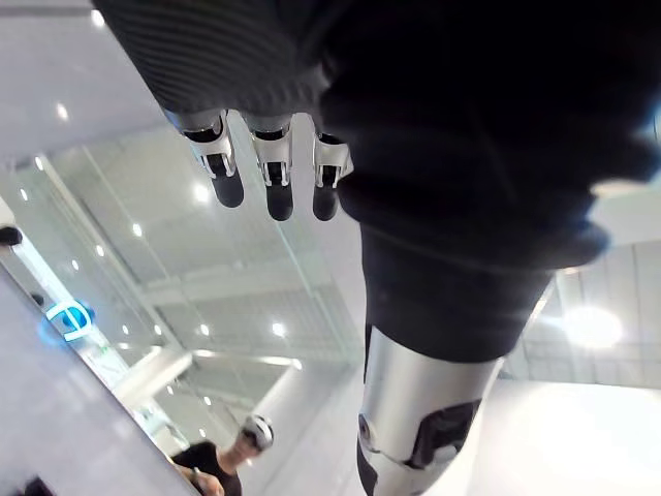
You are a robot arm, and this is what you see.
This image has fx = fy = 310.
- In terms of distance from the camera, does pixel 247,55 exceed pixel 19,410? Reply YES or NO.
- NO
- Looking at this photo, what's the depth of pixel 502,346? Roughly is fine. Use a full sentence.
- The camera's distance to pixel 502,346 comes out to 7 cm.
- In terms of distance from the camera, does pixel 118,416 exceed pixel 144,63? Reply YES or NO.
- YES
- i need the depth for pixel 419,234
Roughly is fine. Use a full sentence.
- The depth of pixel 419,234 is 5 cm.
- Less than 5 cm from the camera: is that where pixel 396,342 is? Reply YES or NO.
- NO
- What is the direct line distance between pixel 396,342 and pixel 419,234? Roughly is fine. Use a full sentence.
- The distance separating pixel 396,342 and pixel 419,234 is roughly 3 cm.
